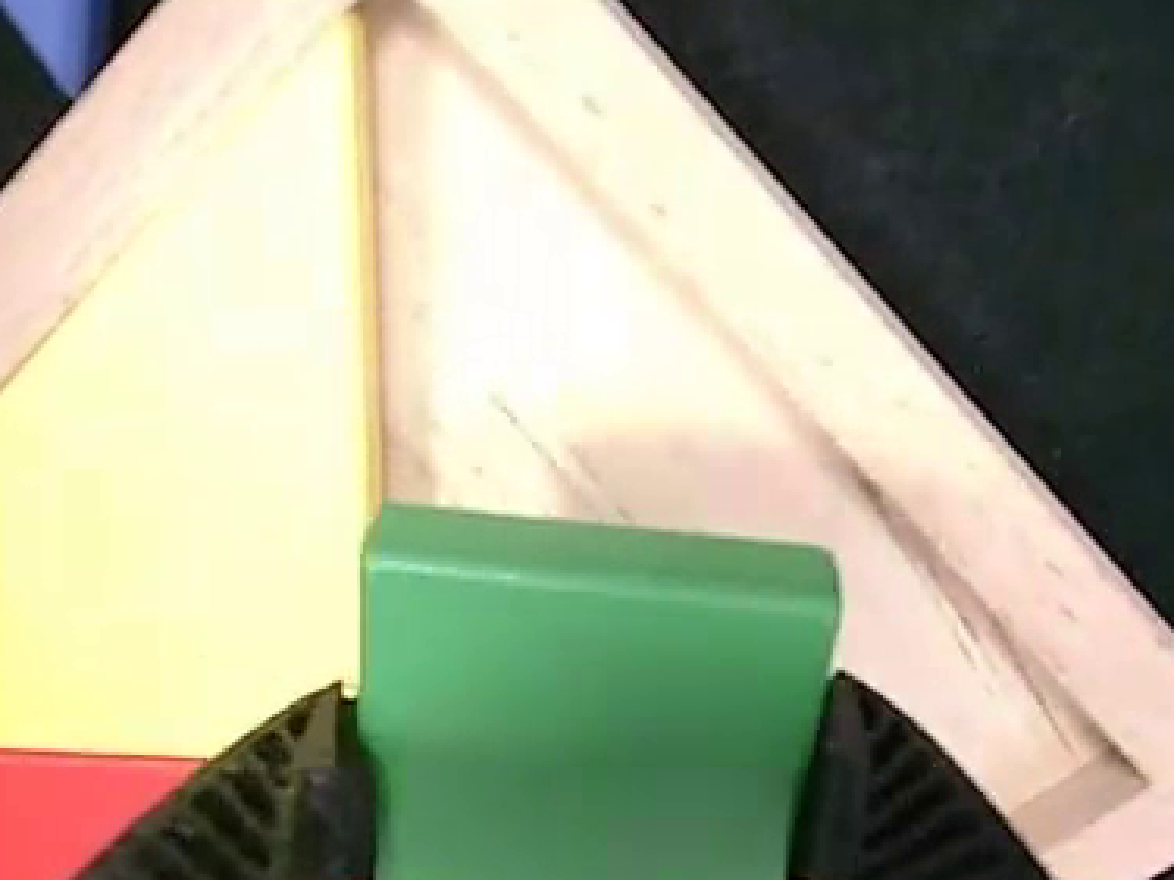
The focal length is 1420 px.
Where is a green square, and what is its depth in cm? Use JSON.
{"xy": [596, 724], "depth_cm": 11.4}
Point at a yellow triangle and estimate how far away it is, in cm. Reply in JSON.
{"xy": [154, 537], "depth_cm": 13.8}
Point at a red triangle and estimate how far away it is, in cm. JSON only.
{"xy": [29, 818], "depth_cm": 15.3}
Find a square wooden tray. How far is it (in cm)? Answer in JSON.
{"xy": [809, 349], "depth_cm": 12.6}
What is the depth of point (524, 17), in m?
0.114
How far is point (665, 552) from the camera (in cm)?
11.1
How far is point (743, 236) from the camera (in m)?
0.122
